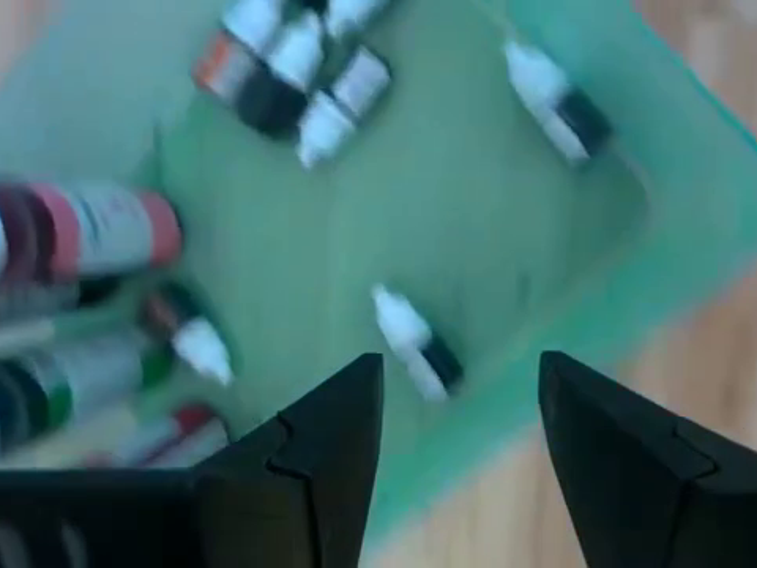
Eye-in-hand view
Prompt: If the photo were rotated 90 degrees clockwise, which would be further right: the white cap at [294, 60] or the white-capped bottle at [431, 362]?
Response: the white cap

Prompt: To slide the white-capped bottle at [431, 362] toward the white cap at [294, 60], which way do I push it, left or right, from the camera's view?
Response: left

Prompt: Suppose the white-capped bottle at [431, 362] is dragged straight away from the white cap at [294, 60]. Which way does it move in the camera's view, right or left?
Response: right

Prompt: Is the green tray at [549, 257] closer to the right or left edge of the photo?
Response: right

